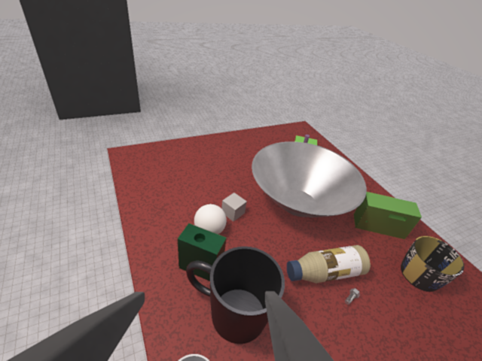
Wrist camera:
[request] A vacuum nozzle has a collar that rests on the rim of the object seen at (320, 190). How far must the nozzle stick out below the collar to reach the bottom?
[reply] 0.077m
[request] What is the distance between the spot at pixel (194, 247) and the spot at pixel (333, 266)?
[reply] 0.210m
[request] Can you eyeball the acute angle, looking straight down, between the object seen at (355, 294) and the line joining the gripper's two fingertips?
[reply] 42°
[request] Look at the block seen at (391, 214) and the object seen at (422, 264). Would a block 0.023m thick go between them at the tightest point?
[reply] yes
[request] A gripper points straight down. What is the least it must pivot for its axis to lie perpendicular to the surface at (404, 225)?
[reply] 90°
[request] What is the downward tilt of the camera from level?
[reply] 40°
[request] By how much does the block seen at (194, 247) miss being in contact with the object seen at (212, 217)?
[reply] 0.030m
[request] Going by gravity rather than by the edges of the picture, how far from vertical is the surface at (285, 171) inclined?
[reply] 42°
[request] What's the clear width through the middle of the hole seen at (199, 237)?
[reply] 0.016m
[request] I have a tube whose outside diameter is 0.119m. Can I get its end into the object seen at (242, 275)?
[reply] no
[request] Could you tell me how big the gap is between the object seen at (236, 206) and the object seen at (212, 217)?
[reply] 0.020m
